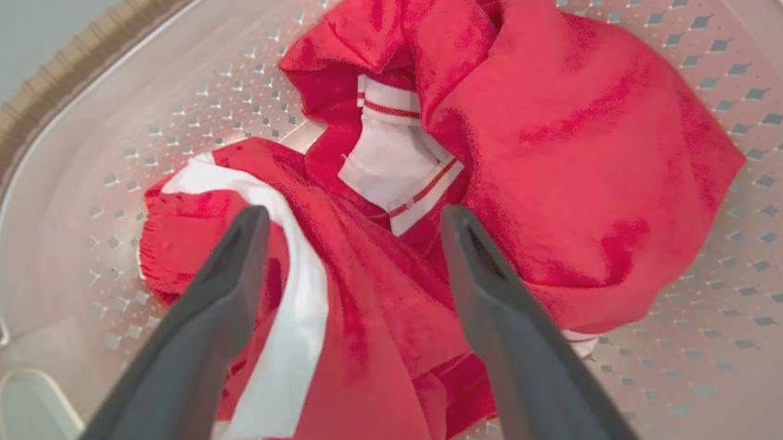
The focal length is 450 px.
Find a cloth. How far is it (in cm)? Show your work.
Location: (589, 143)
Endpoints: (333, 9), (690, 262)
Size in pixels = √((690 − 333)² + (262 − 9)²) = 438 px
True size ≈ 17.5 cm
Depth = focal length × true size / size in pixels = 450 × 17.5 / 438 = 18.0 cm
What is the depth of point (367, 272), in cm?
15.8
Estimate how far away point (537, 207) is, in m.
0.157
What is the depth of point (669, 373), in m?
0.178
